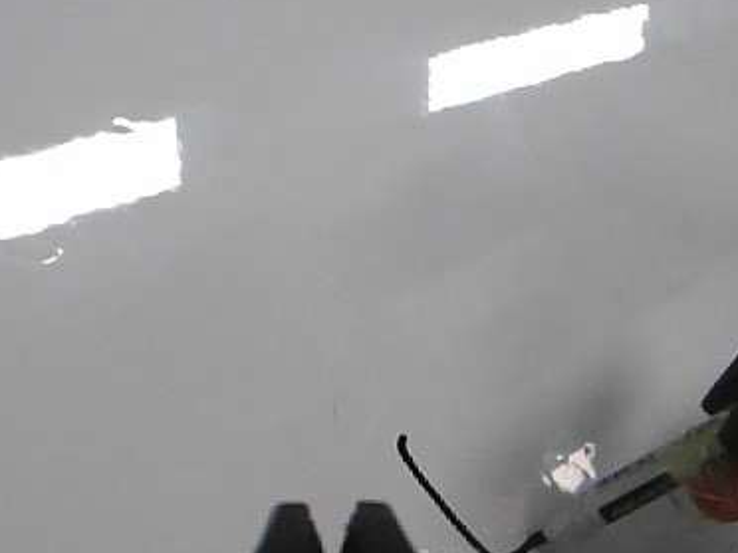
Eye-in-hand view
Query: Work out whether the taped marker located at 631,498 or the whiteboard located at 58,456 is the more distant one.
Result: the taped marker
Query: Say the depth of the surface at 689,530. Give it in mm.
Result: about 403 millimetres
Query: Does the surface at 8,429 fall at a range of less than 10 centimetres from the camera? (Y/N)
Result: N
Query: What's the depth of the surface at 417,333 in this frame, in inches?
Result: about 14.6 inches
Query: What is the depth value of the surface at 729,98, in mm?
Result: about 541 millimetres
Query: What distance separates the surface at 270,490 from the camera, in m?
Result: about 0.313 metres
